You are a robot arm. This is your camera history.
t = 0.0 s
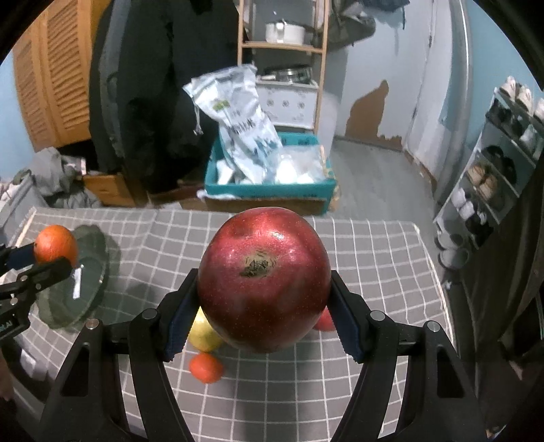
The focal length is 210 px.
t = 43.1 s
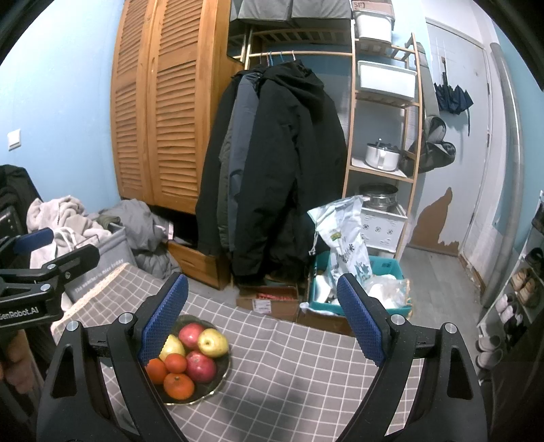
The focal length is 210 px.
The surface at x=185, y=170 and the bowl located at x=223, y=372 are 75.8 centimeters apart.
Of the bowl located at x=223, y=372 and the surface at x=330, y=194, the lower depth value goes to the bowl located at x=223, y=372.
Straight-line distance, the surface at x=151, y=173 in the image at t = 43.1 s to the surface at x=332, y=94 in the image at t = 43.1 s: 99.5 centimeters.
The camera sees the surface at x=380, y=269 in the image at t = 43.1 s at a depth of 73.7 centimeters.
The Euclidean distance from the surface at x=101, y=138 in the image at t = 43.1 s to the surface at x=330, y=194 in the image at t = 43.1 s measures 127.5 centimeters.
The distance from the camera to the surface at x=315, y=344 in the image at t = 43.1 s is 42.3 centimeters.
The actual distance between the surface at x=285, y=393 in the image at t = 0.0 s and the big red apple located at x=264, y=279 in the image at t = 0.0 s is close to 25.1 centimeters.
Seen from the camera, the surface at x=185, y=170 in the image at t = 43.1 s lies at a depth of 83.1 centimeters.
